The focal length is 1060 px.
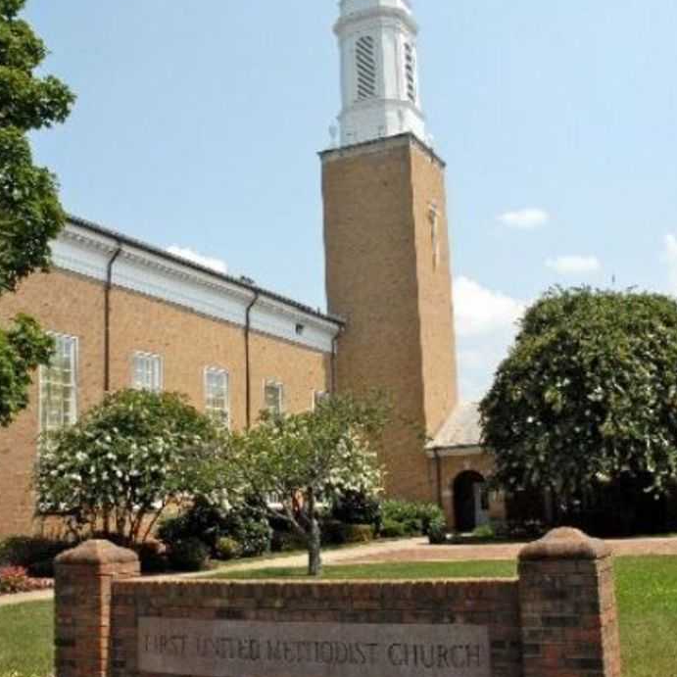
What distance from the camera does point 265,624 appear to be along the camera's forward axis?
785cm

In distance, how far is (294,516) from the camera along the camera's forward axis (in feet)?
67.9

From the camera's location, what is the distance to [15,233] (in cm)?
1609

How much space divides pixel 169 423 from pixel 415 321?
54.6 feet

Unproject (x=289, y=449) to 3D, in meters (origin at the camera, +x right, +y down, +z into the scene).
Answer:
(-0.91, 2.06, 19.64)

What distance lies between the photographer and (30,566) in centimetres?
2271

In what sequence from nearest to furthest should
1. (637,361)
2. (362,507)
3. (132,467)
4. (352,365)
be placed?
1. (132,467)
2. (637,361)
3. (362,507)
4. (352,365)

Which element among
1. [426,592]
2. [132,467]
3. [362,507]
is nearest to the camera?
[426,592]

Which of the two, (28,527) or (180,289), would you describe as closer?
(28,527)

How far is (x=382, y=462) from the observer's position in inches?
1510

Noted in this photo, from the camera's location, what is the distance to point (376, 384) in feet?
133

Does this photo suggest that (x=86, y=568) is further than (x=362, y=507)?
No

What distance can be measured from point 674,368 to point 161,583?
23603mm

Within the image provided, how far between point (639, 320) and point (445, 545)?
853 cm

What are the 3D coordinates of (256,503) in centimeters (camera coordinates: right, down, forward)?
(-197, 394, 2533)

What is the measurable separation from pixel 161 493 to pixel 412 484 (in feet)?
55.1

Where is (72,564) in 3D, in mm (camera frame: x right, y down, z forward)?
(-2168, 1841, 8602)

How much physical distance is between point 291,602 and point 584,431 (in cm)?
2214

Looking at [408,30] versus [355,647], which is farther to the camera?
[408,30]

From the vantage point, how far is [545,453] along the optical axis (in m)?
28.8

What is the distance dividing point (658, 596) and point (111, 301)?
19.4 metres

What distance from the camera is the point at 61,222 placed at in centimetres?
1704

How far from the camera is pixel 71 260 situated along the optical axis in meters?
27.9
